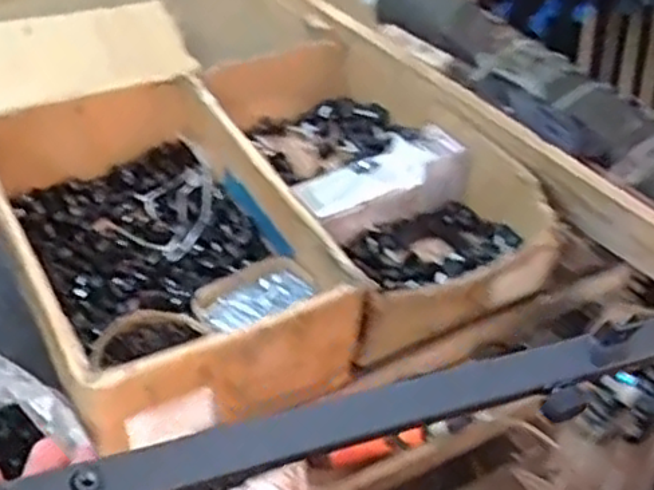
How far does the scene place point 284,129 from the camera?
1436 millimetres

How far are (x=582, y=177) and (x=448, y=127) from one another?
9.72 inches

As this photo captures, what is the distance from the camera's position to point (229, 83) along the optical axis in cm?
143.8

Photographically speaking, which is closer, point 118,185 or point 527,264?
point 527,264

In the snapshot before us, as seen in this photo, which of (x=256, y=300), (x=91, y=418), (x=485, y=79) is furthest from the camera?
(x=485, y=79)

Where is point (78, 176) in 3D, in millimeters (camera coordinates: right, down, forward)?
(-398, -111, 1307)

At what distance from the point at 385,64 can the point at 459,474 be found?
695 millimetres

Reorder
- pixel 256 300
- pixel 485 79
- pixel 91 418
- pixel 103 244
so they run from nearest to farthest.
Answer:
pixel 91 418, pixel 256 300, pixel 103 244, pixel 485 79

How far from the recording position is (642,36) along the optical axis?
6.401 feet

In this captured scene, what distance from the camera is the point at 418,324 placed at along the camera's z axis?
1056 mm

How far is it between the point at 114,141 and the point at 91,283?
0.25 meters

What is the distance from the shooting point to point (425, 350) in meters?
1.10

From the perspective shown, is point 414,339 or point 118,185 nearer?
point 414,339

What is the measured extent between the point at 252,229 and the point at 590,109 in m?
0.53

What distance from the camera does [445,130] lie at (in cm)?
130.1

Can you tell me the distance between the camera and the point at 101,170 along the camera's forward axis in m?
1.30

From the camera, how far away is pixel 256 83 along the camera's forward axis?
143.8 centimetres

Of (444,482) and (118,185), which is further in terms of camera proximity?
(444,482)

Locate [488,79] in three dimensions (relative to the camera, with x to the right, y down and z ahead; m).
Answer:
(0.259, -0.266, 1.344)

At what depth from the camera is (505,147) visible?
48.05 inches

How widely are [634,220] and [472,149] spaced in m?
0.25

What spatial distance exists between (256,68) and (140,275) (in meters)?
0.46

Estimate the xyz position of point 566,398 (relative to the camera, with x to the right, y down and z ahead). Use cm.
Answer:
(16.2, 10.4, 56.9)
